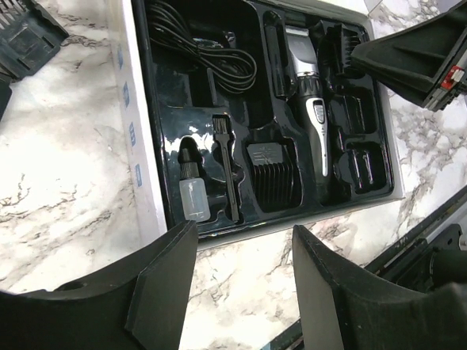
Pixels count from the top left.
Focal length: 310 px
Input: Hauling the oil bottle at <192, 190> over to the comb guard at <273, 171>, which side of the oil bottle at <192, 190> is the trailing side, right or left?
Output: left
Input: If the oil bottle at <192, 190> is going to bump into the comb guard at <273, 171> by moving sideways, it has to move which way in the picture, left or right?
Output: right
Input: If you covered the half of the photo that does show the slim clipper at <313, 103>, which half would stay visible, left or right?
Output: left
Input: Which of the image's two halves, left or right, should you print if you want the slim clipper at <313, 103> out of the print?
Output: left
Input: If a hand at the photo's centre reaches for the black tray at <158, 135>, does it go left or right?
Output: left
